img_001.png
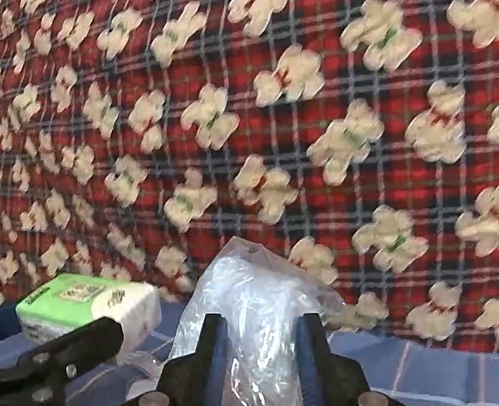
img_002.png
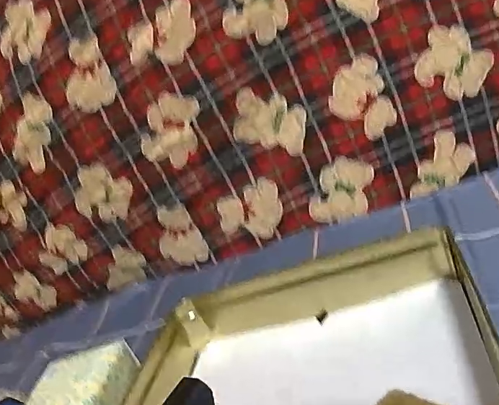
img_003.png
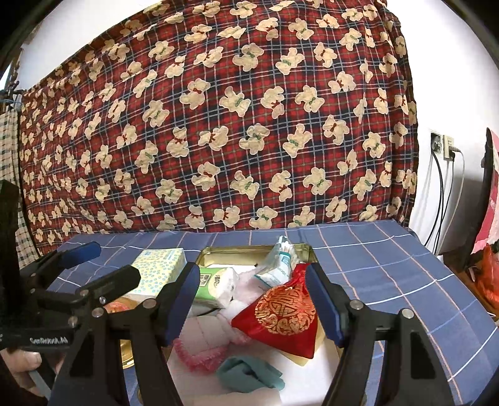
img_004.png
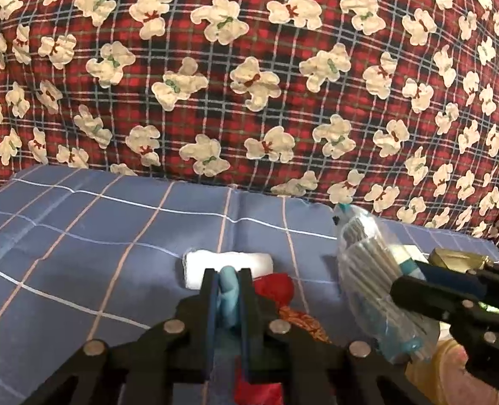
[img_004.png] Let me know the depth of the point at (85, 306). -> 0.168 m.
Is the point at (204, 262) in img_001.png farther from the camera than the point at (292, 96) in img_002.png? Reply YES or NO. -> YES.
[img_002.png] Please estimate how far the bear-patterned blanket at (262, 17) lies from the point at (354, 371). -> 0.318 m.
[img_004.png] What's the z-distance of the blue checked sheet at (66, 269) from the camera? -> 0.194 m.
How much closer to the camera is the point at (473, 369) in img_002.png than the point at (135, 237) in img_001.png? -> 0.371 m.
